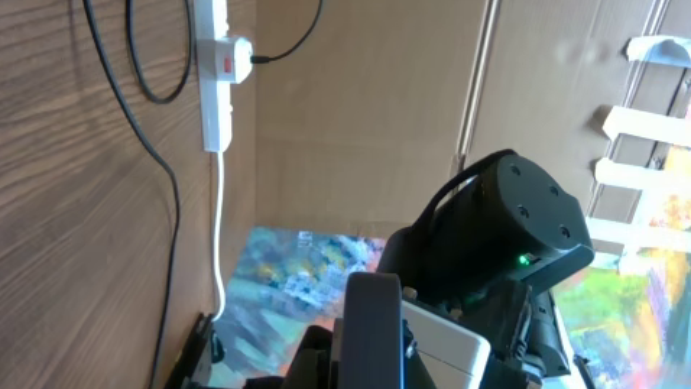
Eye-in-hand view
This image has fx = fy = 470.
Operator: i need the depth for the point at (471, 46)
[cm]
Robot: Depth: 90.2 cm.
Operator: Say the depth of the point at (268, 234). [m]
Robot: It's roughly 1.094 m from the lens.
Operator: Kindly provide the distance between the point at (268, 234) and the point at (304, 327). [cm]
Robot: approx 27.3 cm
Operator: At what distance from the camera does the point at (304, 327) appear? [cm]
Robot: 118.9 cm or so.
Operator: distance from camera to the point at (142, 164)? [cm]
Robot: The depth is 43.9 cm.
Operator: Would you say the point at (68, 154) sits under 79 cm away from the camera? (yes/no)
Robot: yes
